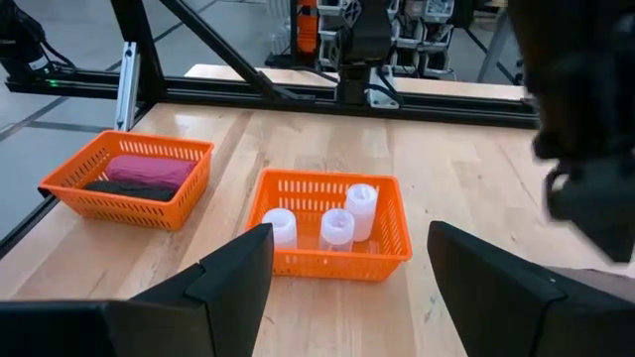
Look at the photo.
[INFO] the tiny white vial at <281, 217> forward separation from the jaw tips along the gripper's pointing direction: 172 mm
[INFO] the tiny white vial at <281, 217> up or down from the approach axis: down
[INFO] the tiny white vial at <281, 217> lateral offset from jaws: left by 45 mm
